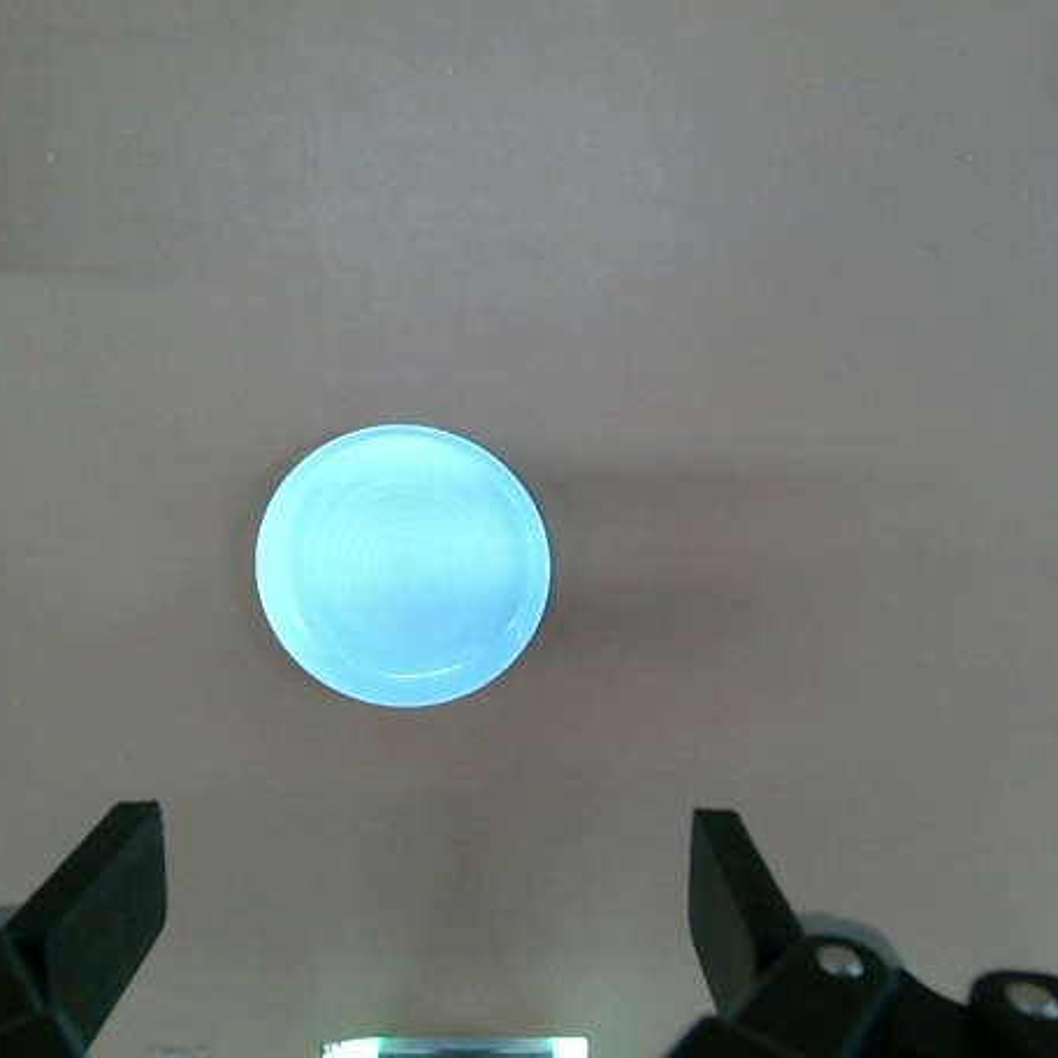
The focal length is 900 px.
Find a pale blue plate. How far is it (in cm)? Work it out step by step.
Pixel: (404, 558)
Edge pixels: (256, 566), (548, 566)
Size in pixels = 548 - 256 = 292 px
Real size: about 18.5 cm
Depth = focal length * real size / size in pixels = 900 * 18.5 / 292 = 57.0 cm
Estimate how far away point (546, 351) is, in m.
0.548
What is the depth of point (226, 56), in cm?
51.1
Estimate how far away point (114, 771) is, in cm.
61.0
